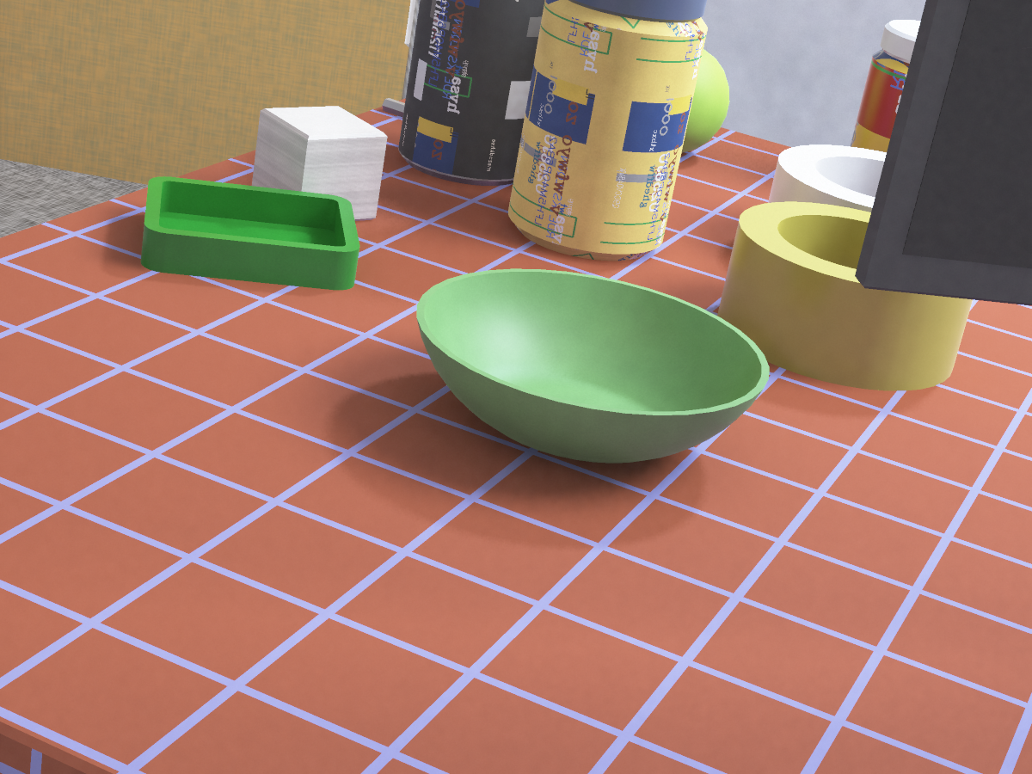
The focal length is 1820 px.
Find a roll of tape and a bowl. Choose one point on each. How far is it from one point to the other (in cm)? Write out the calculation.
Roll of tape: pixel (830, 304), depth ≈ 79.2 cm
Bowl: pixel (588, 363), depth ≈ 75.4 cm
Difference in the image plane ≈ 11.0 cm
Depth difference = 79.2 - 75.4 = 3.8 cm
Total distance = √(difference in the image plane² + depth difference²) = √(11.0² + 3.8²) = 11.6 cm
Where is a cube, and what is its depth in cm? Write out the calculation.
Position in the image: (321, 155)
Opposite edges: (255, 150), (382, 168)
Apparent size = √((382 - 255)² + (168 - 150)²) = 128 px
True size ≈ 6.3 cm
Depth = focal length · true size / apparent size = 1820 · 6.3 / 128 = 89.6 cm
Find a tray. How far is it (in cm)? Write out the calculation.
Position in the image: (249, 220)
Opposite edges: (145, 222), (359, 244)
Apparent size = √((359 - 145)² + (244 - 222)²) = 215 px
True size ≈ 9.4 cm
Depth = focal length · true size / apparent size = 1820 · 9.4 / 215 = 79.6 cm
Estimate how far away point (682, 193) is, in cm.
103.0
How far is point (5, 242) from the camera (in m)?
0.79
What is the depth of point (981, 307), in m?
0.94
